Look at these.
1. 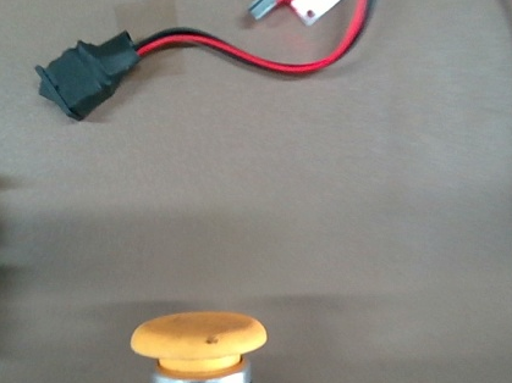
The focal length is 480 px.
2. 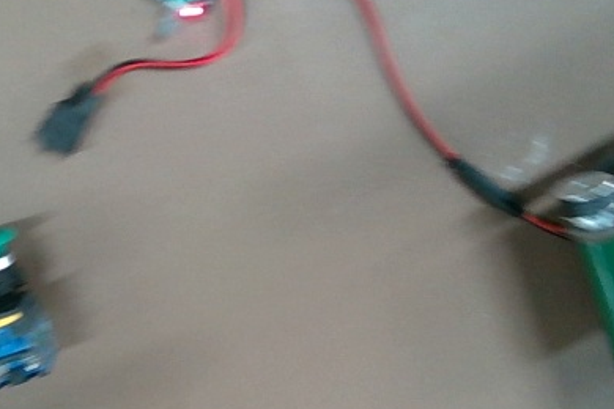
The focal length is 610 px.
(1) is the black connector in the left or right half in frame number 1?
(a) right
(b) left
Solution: (b)
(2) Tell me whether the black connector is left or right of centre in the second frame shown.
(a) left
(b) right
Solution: (a)
